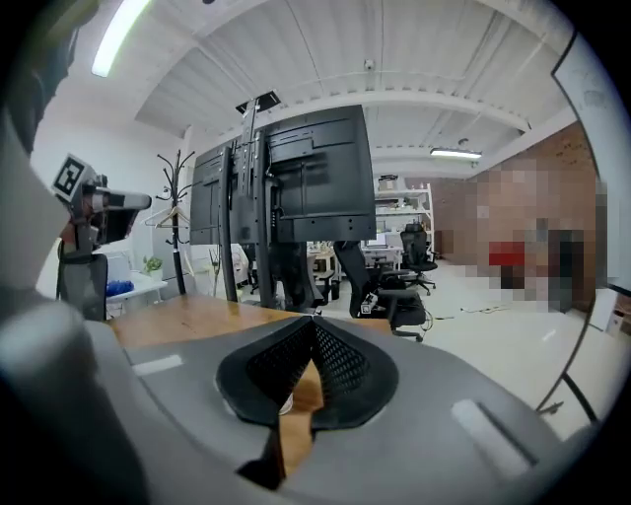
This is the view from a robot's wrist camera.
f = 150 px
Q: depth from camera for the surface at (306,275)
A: 42.6 in
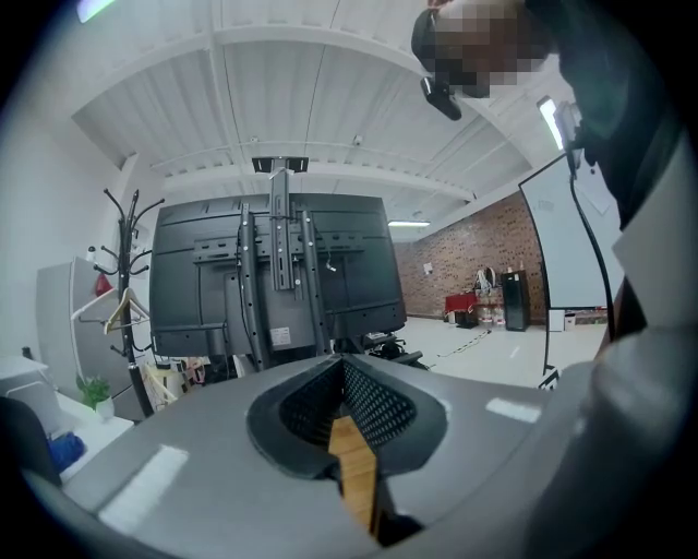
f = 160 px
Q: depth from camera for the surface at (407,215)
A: 137.1 in
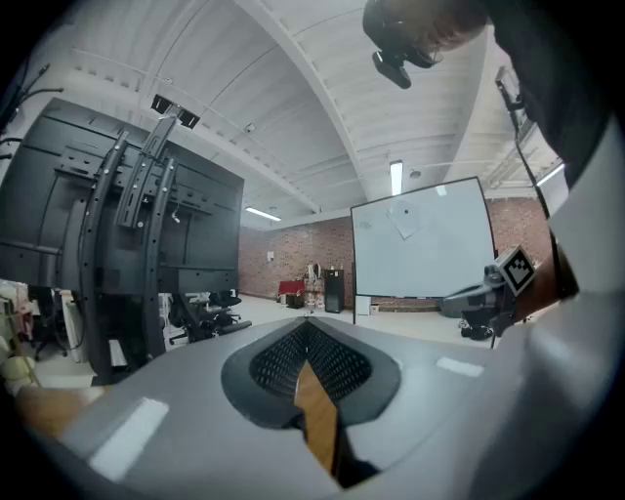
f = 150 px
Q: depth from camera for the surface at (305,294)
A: 150.0 in
